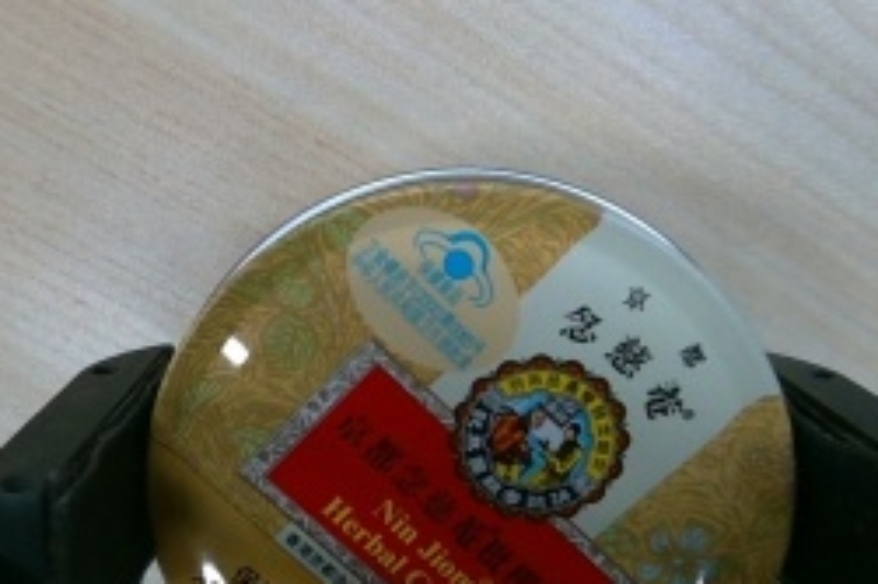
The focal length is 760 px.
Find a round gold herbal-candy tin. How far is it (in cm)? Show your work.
Position in the image: (473, 463)
Endpoints: (152, 466), (792, 466)
Apparent size = 792 - 152 = 640 px
Real size ≈ 6.2 cm
Depth = focal length * real size / apparent size = 760 * 6.2 / 640 = 7.4 cm
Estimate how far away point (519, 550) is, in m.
0.07
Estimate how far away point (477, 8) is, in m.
0.10
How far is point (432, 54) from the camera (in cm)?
10.6
